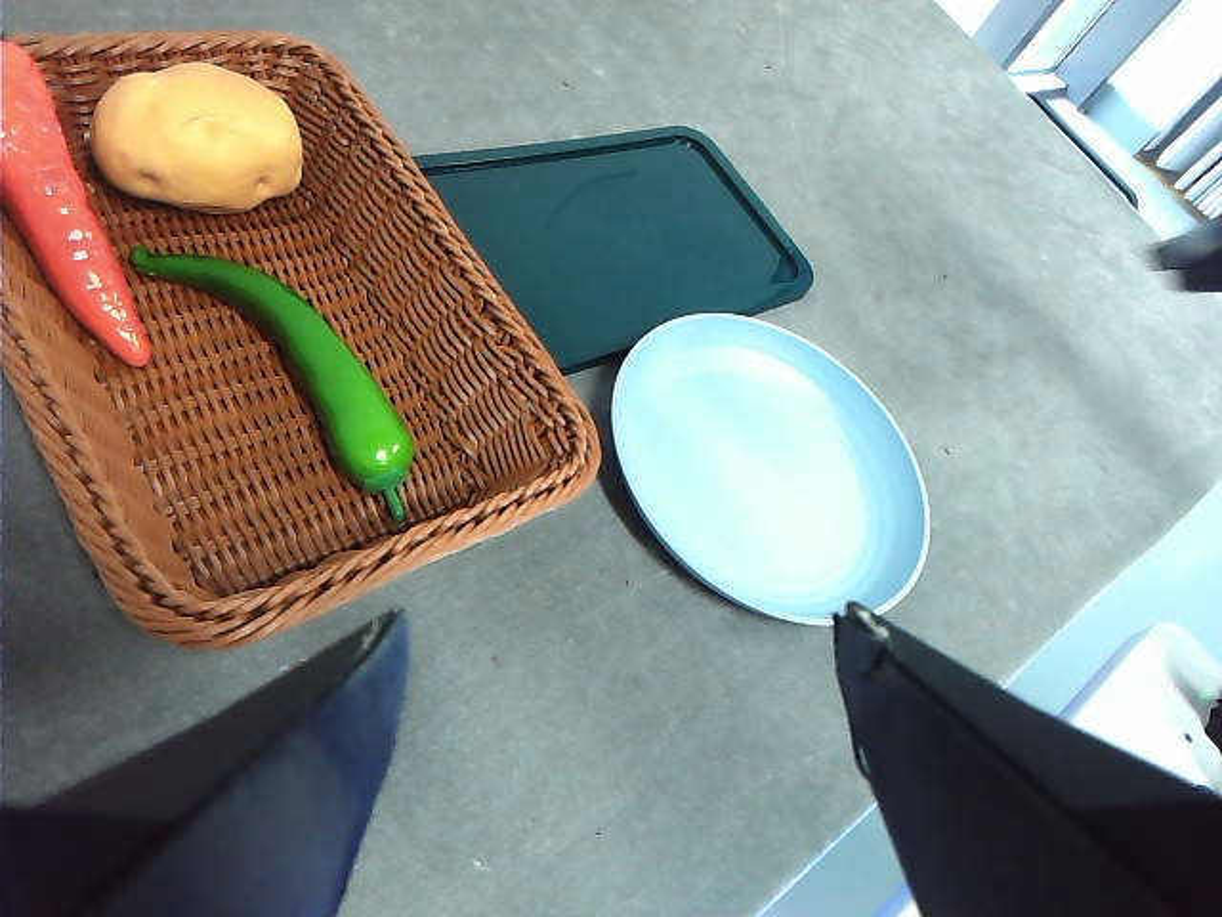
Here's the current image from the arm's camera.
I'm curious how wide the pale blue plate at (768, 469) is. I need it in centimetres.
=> 19.8 centimetres.
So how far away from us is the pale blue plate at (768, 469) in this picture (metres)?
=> 0.501 metres.
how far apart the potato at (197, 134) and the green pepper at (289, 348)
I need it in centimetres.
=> 10.8 centimetres.
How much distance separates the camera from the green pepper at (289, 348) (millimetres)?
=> 385 millimetres.
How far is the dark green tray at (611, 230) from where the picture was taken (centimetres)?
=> 55.4 centimetres.
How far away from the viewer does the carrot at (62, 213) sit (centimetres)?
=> 35.4 centimetres.
